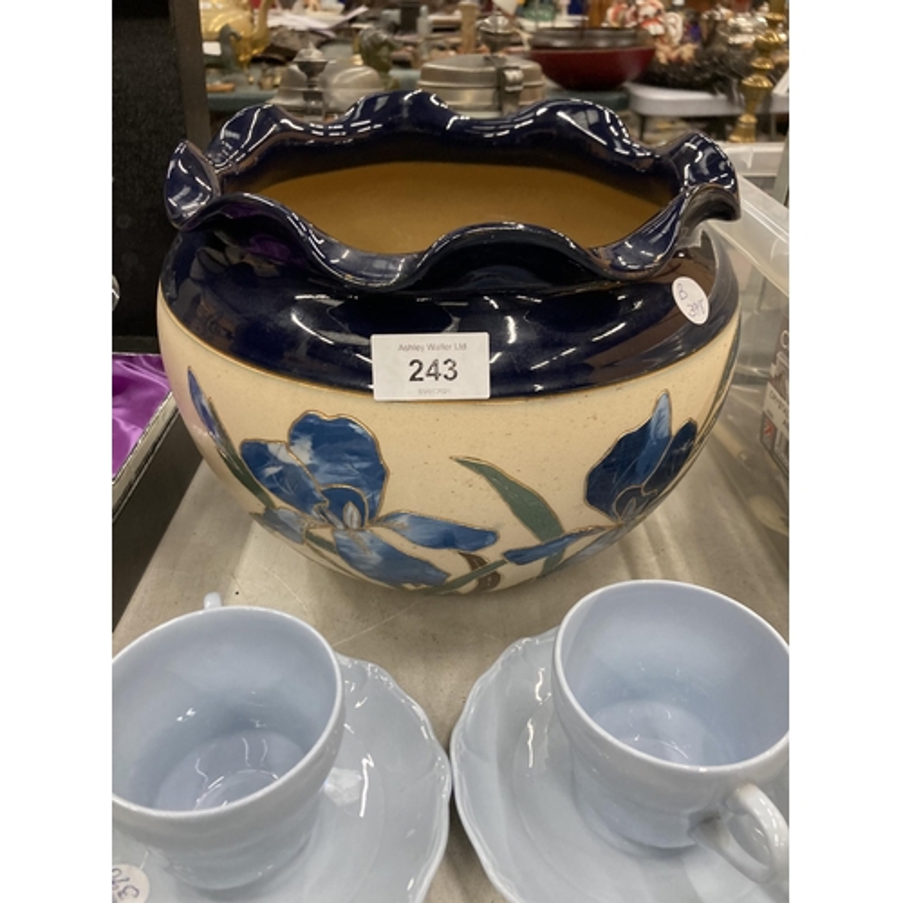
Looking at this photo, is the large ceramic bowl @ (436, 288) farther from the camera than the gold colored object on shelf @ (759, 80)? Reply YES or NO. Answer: NO.
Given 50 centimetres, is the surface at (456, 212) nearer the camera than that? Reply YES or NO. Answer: NO.
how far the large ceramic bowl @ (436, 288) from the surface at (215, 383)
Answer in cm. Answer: Approximately 10.8 centimetres.
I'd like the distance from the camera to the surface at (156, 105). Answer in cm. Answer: Approximately 82.1 centimetres.
